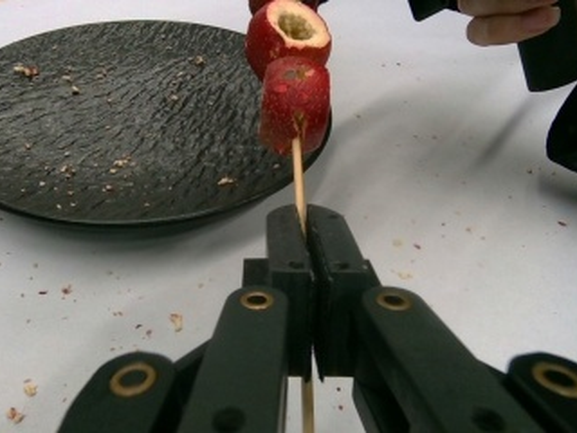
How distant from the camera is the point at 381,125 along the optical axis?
26.7 cm

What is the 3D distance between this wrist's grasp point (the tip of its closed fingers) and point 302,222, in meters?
0.01

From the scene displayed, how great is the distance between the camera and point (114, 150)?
0.646ft

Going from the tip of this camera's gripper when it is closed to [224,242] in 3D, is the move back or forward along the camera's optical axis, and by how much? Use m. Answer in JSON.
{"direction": "forward", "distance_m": 0.064}

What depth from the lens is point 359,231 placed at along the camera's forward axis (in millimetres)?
195

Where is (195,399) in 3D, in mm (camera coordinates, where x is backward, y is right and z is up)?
(-49, -12, -24)

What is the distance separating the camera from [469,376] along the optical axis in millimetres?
54

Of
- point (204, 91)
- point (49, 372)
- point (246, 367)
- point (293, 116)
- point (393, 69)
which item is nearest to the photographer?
point (246, 367)

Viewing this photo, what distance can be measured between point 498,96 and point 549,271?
180mm

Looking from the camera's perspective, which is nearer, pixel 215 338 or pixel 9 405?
pixel 215 338

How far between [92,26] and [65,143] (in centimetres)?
12.4

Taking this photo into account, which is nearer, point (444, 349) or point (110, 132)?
point (444, 349)

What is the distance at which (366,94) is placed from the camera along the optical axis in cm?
29.6

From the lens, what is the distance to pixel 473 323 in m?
0.17

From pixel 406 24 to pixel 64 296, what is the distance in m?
0.41

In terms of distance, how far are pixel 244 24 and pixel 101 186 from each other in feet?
0.83

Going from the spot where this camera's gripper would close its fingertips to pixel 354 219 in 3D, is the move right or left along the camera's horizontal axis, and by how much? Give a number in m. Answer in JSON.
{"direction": "right", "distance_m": 0.031}

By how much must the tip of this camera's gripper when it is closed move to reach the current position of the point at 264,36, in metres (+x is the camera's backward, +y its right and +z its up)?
(-0.009, -0.009, 0.064)

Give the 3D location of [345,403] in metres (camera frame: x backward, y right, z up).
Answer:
(-0.135, 0.019, -0.064)

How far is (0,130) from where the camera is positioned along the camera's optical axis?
18.7cm

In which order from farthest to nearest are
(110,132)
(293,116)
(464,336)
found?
(110,132)
(464,336)
(293,116)

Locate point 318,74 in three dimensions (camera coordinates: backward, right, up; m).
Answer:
(-0.107, 0.008, 0.039)

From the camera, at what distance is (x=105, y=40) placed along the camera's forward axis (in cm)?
26.3

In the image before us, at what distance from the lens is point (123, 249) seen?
16.6 cm

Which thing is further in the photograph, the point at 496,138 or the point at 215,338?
the point at 496,138

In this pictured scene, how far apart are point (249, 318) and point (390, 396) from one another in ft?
0.09

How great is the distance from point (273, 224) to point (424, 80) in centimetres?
27.8
